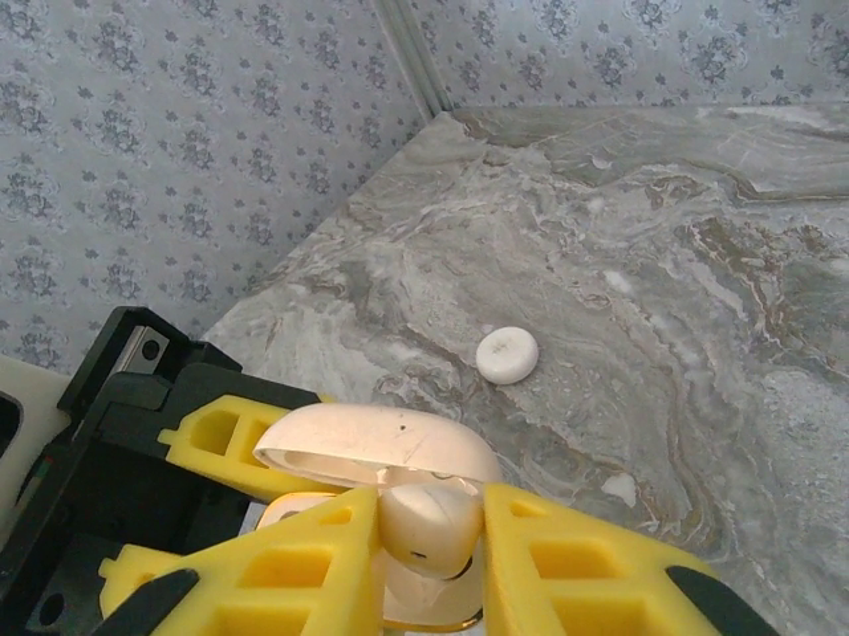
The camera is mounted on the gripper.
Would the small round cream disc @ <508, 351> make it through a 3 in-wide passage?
yes
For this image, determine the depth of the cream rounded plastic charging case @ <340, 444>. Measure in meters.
0.103 m
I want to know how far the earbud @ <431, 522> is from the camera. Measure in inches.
3.3 in
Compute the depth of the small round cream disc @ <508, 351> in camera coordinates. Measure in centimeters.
39.7 cm
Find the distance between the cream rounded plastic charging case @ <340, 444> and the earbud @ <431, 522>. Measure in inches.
1.1 in
